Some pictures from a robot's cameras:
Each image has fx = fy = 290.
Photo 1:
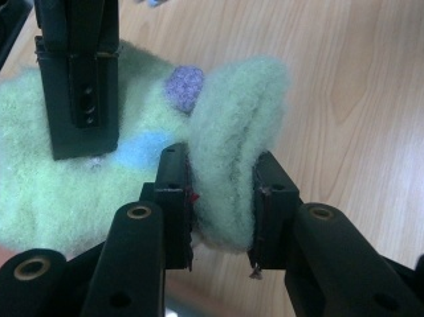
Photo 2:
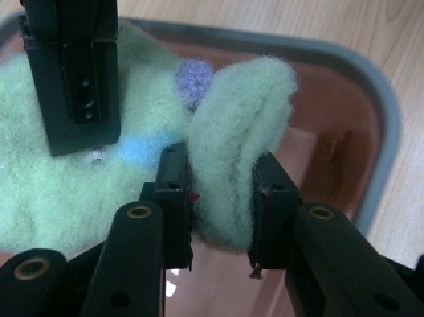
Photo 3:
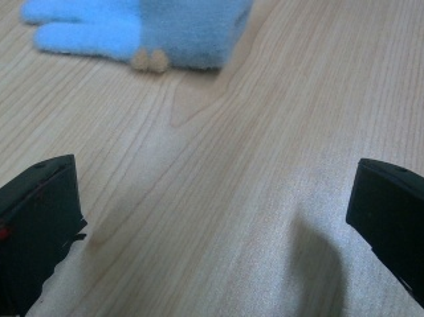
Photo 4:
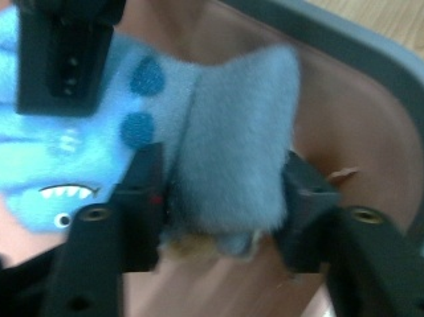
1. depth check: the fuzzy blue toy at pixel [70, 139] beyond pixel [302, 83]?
no
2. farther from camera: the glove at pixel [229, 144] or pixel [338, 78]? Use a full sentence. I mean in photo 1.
Of the two, the glove at pixel [229, 144] and pixel [338, 78], the farther is pixel [338, 78].
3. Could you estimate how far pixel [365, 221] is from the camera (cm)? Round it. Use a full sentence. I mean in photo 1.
The distance between the lens and pixel [365, 221] is 19 cm.
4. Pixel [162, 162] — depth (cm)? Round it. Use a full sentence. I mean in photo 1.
Pixel [162, 162] appears at a camera distance of 8 cm.
